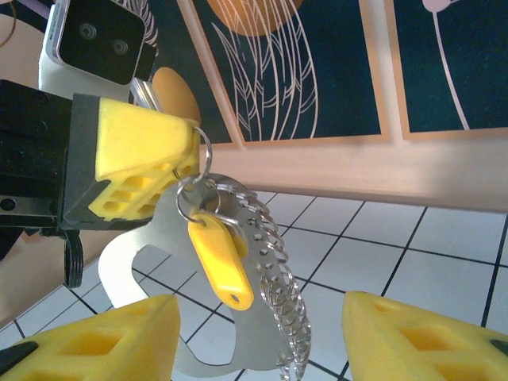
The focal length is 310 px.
Prompt: The gripper needs to line up with the yellow key tag at column 210, row 237; what side-to-side move does that take? No need to be exact. Answer in a sentence.
Response: Compared with the fingertips, the yellow key tag at column 210, row 237 sits off to the side by 19 mm left.

Prompt: The yellow key tag at column 210, row 237 is how far from the camera? No need to be exact. Answer in a sentence.
Response: The distance from the camera to the yellow key tag at column 210, row 237 is 126 mm.

